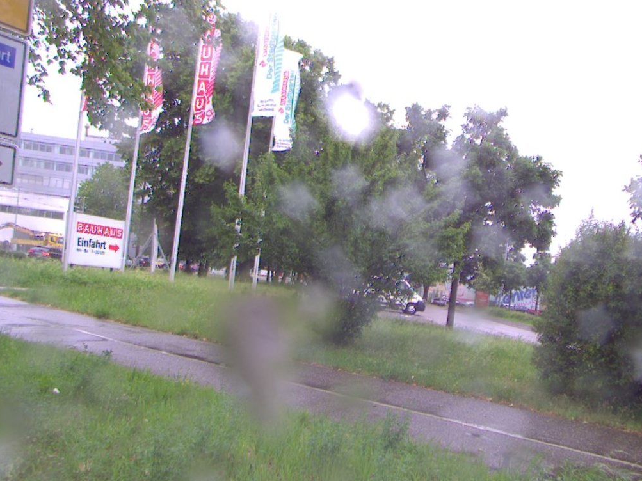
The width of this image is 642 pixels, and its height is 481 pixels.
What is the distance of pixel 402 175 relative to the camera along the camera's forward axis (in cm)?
1204

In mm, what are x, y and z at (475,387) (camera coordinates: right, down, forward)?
(2455, 2243, 9689)

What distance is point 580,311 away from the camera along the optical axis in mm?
9223

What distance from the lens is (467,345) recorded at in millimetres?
13735

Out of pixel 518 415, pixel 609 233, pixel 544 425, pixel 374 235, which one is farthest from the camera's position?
pixel 374 235

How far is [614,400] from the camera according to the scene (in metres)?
9.03

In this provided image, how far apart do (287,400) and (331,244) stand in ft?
14.9

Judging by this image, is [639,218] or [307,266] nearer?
[639,218]

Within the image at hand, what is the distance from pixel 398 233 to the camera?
13.8 meters

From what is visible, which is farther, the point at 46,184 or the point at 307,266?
the point at 307,266

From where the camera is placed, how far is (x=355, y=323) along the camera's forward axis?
13.2 m

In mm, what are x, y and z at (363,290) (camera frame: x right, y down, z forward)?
(931, 1041, 13530)

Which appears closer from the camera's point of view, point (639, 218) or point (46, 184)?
point (46, 184)

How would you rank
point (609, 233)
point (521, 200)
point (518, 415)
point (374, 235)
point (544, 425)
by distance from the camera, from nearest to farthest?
1. point (544, 425)
2. point (518, 415)
3. point (609, 233)
4. point (374, 235)
5. point (521, 200)

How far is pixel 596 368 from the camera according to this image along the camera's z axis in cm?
965

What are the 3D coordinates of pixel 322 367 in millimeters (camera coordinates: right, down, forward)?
(40, 2152, 11043)

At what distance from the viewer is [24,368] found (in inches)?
263

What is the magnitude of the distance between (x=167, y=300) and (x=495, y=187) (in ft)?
32.0

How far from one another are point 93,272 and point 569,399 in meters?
19.2

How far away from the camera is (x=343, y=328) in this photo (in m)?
13.6

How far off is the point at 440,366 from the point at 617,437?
3.59 meters

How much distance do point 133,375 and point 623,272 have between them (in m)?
6.87

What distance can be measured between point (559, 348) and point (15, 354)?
764cm
